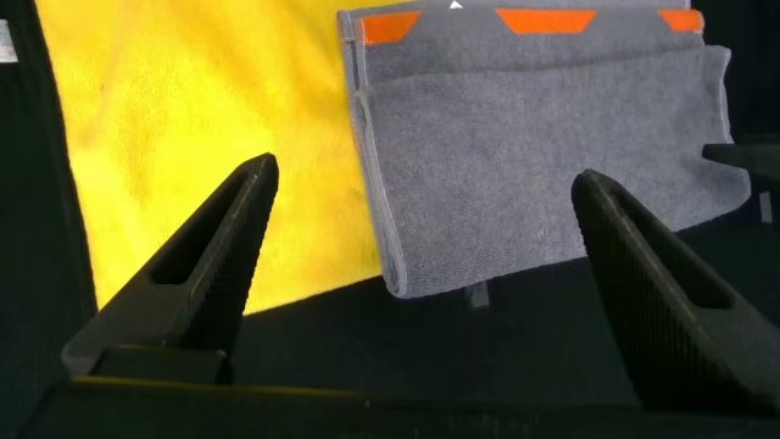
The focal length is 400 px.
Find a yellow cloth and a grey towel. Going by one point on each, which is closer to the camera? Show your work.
Yellow cloth: pixel (201, 85), depth ≈ 24.3 cm
Grey towel: pixel (480, 140), depth ≈ 27.8 cm
Compare the depths: 24.3 < 27.8
Answer: yellow cloth
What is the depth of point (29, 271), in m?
0.230
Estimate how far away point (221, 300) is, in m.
0.088
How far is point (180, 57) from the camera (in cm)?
23.9
